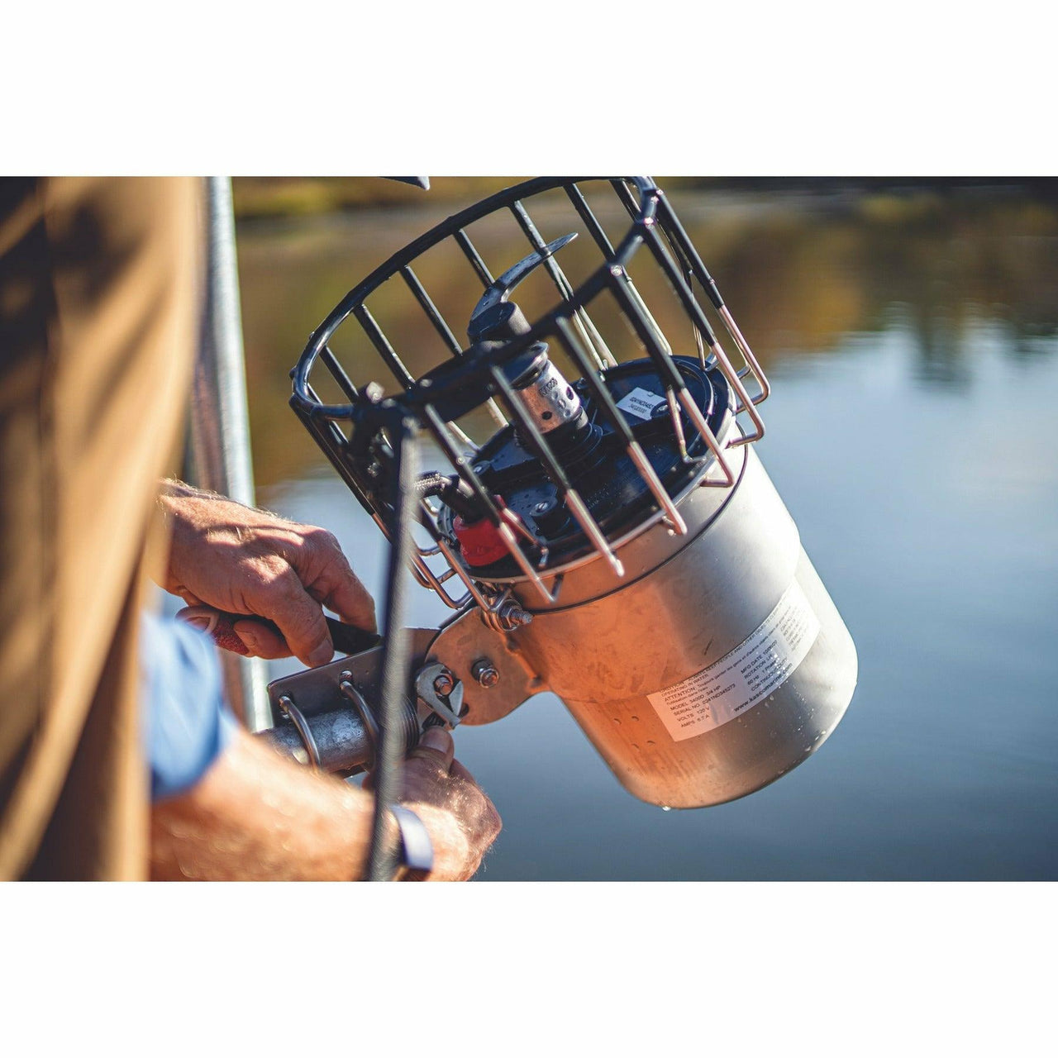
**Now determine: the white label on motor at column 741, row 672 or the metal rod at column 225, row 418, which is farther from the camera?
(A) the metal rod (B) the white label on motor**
A

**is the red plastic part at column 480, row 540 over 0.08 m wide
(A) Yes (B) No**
B

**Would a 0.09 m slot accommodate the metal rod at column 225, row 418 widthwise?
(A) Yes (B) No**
A

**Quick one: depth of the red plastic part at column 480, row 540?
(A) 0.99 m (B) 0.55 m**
A

